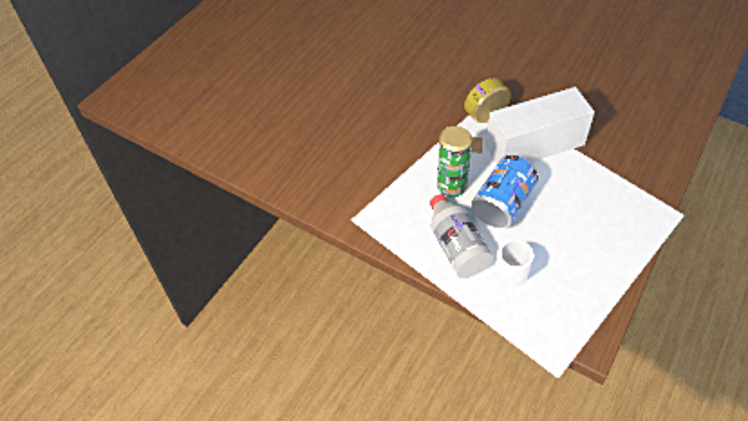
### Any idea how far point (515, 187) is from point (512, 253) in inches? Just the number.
4

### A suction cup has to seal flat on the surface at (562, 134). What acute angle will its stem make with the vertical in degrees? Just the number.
90

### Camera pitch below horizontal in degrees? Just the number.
55

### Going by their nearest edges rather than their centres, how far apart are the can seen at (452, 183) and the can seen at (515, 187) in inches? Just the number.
1

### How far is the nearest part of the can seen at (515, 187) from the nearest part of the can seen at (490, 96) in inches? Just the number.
4

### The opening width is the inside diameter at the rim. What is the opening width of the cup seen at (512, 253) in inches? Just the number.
2

